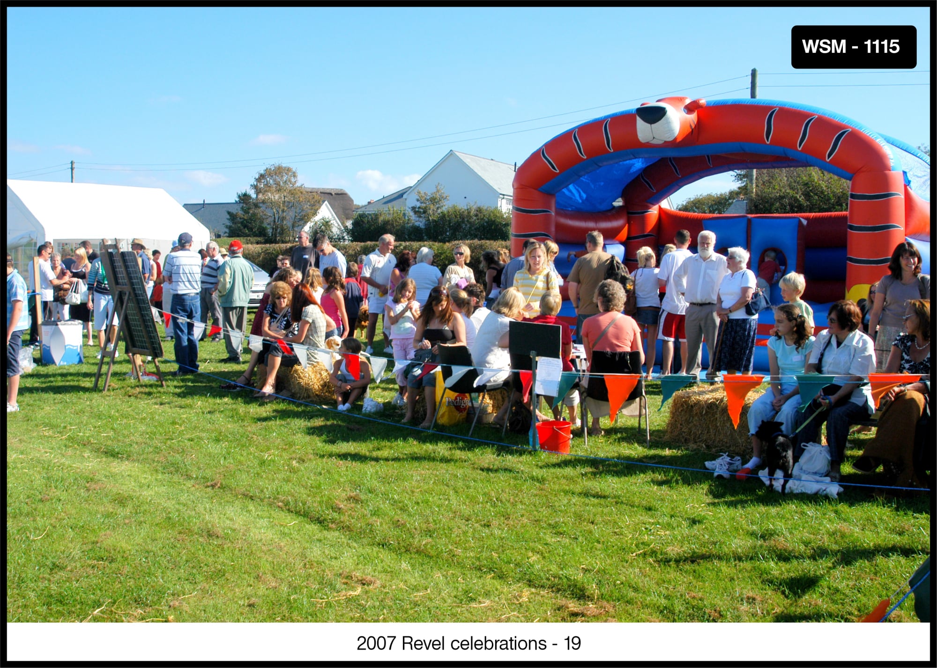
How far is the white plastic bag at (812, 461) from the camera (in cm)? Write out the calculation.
Endpoints: (795, 465), (829, 465)
Physical span: about 22.8 cm
Apparent span = 829 - 795 = 34 px
Focal length: about 730 px
Distance from the camera = focal length * physical span / apparent span = 730 * 22.8 / 34 = 489.5 cm
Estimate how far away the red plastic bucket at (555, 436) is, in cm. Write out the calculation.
Endpoints: (537, 436), (571, 436)
Physical span: about 26.0 cm
Apparent span = 571 - 537 = 34 px
Distance from the camera = focal length * physical span / apparent span = 730 * 26.0 / 34 = 558.2 cm
